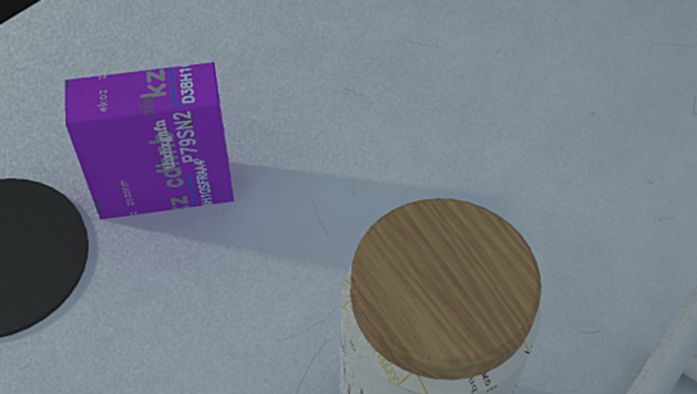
1. Looking at this photo, what's the depth of the jar at (436,322) in centimetres?
32.3 cm.
2. How much more depth does the box at (150,140) have than the point at (471,363) in centimetres?
15.2 cm.
3. What's the camera's distance to the point at (57,301) in centimetres?
48.8 cm.
4. How far is the point at (55,140) from me, looking through this camera in centimetres?
54.8 cm.
5. How far into the scene is the point at (6,284), counting from the camera in centimetres?
49.3 cm.
6. The point at (546,348) is how far from the camera in centimetres?
48.2 cm.
7. Which is nearer to the camera, would you say: the point at (8,235) or the point at (150,35)?
The point at (8,235).
8. what's the real distance the jar at (436,322) to the point at (471,363)
Give it in centimetres.
1.8 cm.
